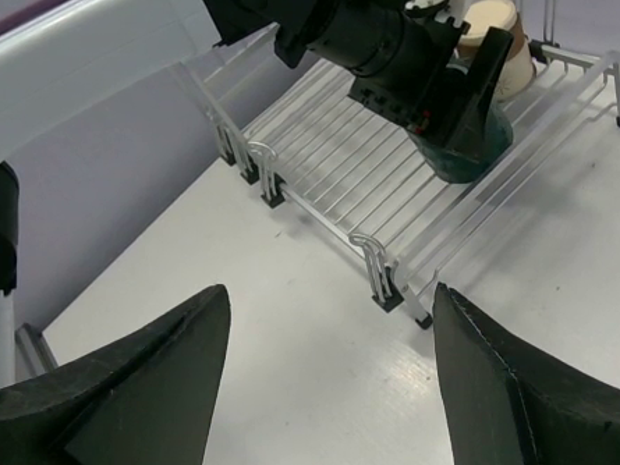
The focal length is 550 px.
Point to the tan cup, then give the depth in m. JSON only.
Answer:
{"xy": [518, 68], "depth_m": 0.545}

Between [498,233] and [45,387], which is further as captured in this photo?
[498,233]

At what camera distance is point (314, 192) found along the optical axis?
0.699m

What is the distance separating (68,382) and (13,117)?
0.946 feet

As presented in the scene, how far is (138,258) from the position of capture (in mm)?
789

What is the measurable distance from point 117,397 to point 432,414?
42.2 centimetres

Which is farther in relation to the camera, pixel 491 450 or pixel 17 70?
pixel 17 70

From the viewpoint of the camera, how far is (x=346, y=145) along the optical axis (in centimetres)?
72.5

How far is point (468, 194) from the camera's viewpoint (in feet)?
1.501

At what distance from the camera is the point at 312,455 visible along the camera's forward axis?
0.489 m

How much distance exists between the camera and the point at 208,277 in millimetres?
695

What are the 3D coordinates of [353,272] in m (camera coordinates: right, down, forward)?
(0.047, 0.043, 0.592)

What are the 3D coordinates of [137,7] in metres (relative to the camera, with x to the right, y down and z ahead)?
(-0.096, -0.126, 0.312)

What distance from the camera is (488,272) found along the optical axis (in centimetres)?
51.5

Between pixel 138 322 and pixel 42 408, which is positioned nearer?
pixel 42 408

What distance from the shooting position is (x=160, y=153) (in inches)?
32.69

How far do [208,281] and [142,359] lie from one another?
0.606m

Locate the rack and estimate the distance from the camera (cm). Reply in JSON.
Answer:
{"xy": [351, 163], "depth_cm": 69.7}

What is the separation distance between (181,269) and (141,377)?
2.145 ft
